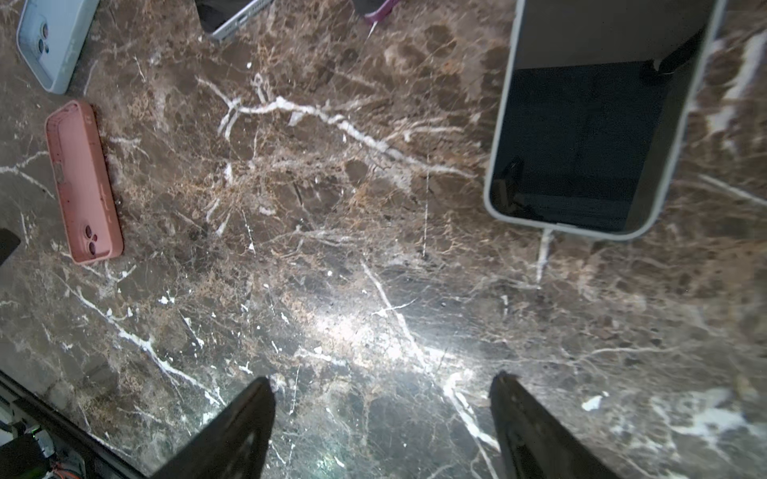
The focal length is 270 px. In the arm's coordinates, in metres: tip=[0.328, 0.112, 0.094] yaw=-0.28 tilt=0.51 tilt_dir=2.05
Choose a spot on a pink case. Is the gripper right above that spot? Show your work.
Pink case: at (92, 225)
Spot straight below the gripper: (427, 309)
Offset right in the image ≈ -0.365 m
Offset up in the image ≈ 0.042 m
Image right, in the arm's axes = (cos(yaw), sin(yaw)) = (cos(-0.28), sin(-0.28)) = (0.961, -0.276)
Image up, in the arm's axes = (-sin(yaw), cos(yaw)) = (0.276, 0.961)
Move = offset right × image right + offset up × image up = -0.365 × (0.961, -0.276) + 0.042 × (0.276, 0.961) = (-0.339, 0.141) m
Goal = tip + move = (0.328, 0.112) + (-0.339, 0.141) = (-0.011, 0.253) m
Length of the move = √((-0.339)² + 0.141²) = 0.367 m
Lined up (within 0.02 m)? 0.367 ≥ 0.02, so no
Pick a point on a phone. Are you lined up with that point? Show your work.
Phone: at (222, 15)
Spot straight below the gripper: (427, 309)
Offset right in the image ≈ -0.149 m
Offset up in the image ≈ 0.187 m
Image right, in the arm's axes = (cos(yaw), sin(yaw)) = (cos(-0.28), sin(-0.28)) = (0.961, -0.276)
Image up, in the arm's axes = (-sin(yaw), cos(yaw)) = (0.276, 0.961)
Move = offset right × image right + offset up × image up = -0.149 × (0.961, -0.276) + 0.187 × (0.276, 0.961) = (-0.092, 0.221) m
Goal = tip + move = (0.328, 0.112) + (-0.092, 0.221) = (0.236, 0.333) m
Length of the move = √((-0.092)² + 0.221²) = 0.239 m
Lined up (within 0.02 m)? 0.239 ≥ 0.02, so no
